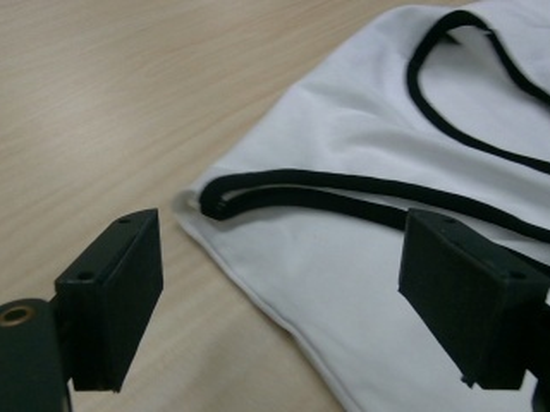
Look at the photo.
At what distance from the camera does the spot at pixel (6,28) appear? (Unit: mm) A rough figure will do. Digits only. 263
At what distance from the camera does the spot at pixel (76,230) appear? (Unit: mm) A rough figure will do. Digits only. 168
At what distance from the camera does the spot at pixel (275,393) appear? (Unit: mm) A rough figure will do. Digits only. 132
